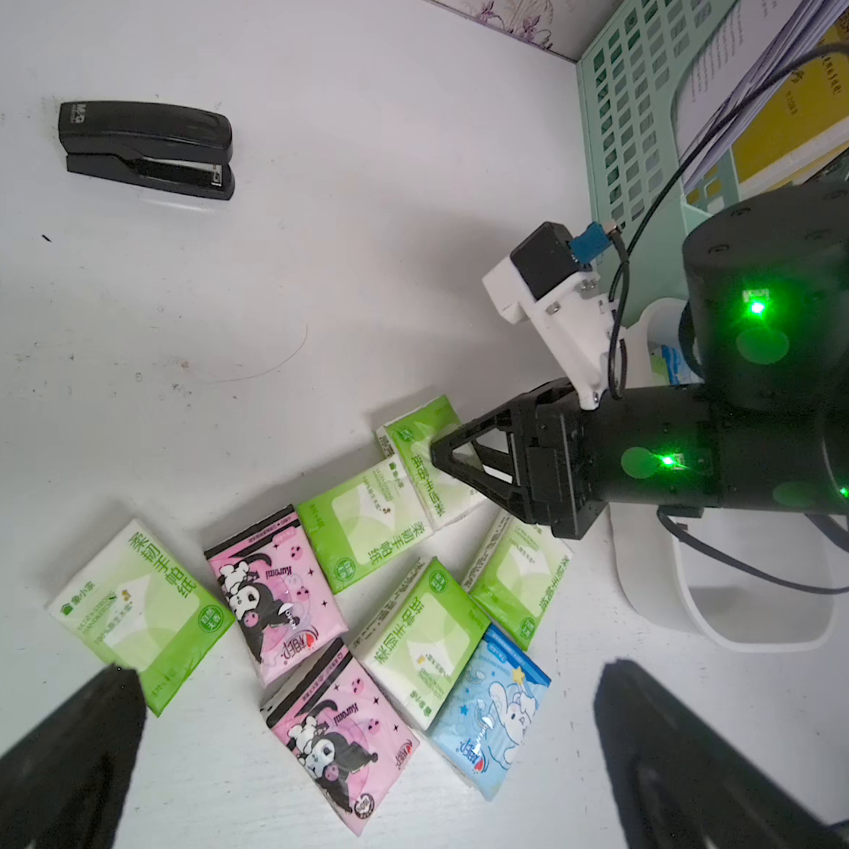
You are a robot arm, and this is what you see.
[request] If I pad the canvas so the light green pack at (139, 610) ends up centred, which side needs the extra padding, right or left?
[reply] left
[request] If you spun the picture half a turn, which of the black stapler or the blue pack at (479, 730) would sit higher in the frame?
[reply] the blue pack
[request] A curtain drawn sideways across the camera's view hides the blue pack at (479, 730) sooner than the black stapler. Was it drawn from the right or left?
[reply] right
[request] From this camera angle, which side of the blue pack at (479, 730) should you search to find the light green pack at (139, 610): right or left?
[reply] left
